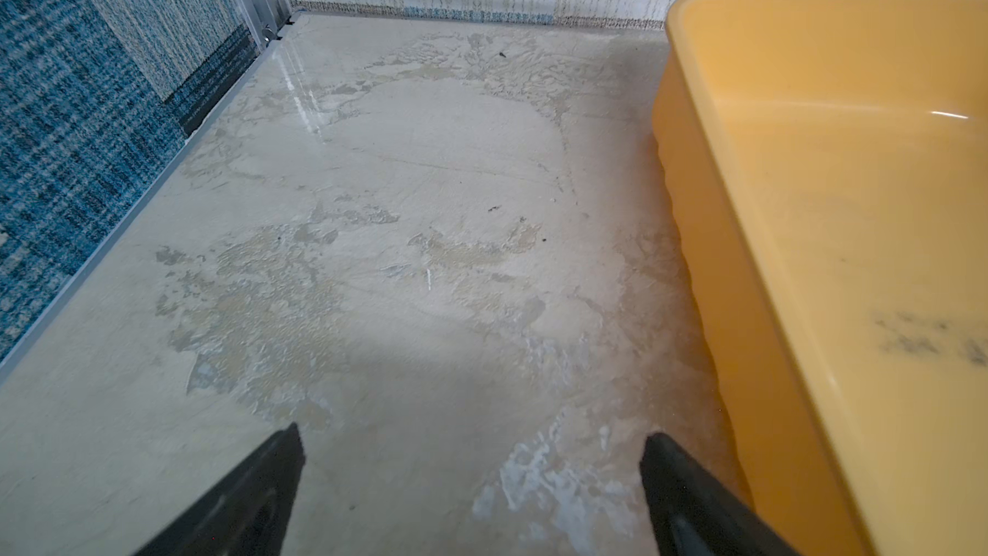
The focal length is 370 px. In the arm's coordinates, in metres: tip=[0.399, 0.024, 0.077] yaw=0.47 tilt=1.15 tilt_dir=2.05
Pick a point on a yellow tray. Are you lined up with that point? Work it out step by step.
Yellow tray: at (838, 108)
Going straight down, the gripper lands at: (478, 490)
Error right in the picture ≈ 0.250 m
Error up in the picture ≈ 0.207 m
Picture right, in the arm's axes = (cos(yaw), sin(yaw)) = (cos(0.47), sin(0.47)) = (0.892, 0.453)
Picture up, in the arm's axes = (-sin(yaw), cos(yaw)) = (-0.453, 0.892)
Move = error right × picture right + error up × picture up = 0.250 × (0.892, 0.453) + 0.207 × (-0.453, 0.892) = (0.129, 0.298) m
Goal = tip + move = (0.399, 0.024) + (0.129, 0.298) = (0.528, 0.322) m
Length of the move = √(0.129² + 0.298²) = 0.325 m
Lined up (within 0.02 m)? 0.325 ≥ 0.02, so no
